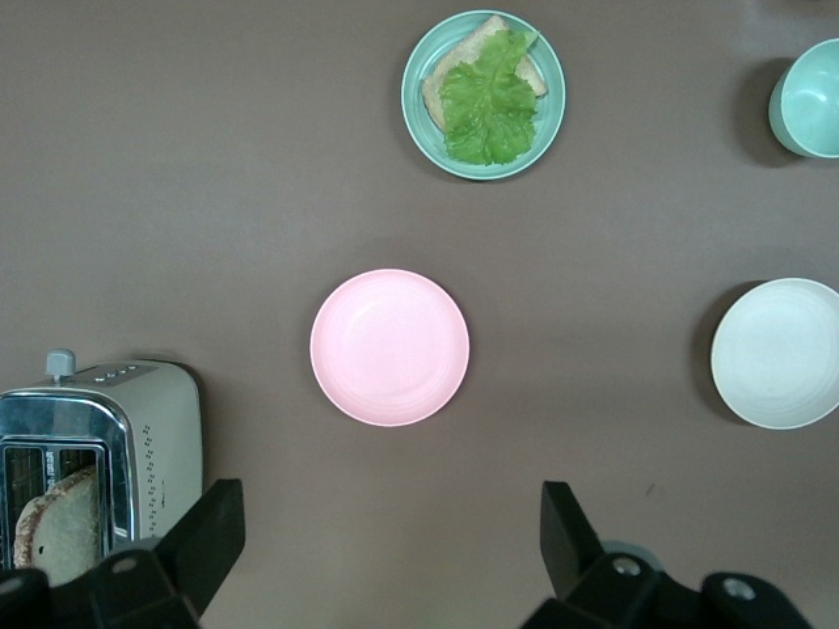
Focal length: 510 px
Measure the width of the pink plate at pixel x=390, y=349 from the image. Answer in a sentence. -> The width across the pink plate at pixel x=390, y=349 works out to 202 millimetres.
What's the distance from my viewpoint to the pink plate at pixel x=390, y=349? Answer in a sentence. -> The pink plate at pixel x=390, y=349 appears at a camera distance of 660 millimetres.
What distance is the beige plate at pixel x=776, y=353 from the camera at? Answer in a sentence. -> The photo places the beige plate at pixel x=776, y=353 at a depth of 658 millimetres.
